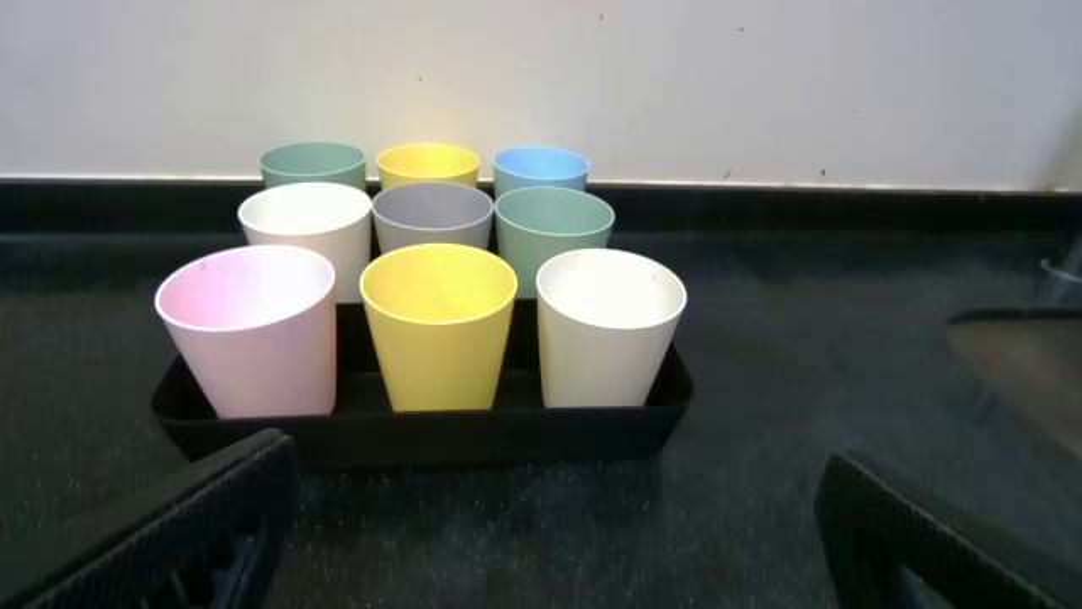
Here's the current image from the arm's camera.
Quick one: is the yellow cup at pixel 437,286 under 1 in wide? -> No.
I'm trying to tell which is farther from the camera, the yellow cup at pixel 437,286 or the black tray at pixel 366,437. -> The yellow cup is more distant.
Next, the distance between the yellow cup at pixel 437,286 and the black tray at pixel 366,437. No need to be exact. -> They're about 9 cm apart.
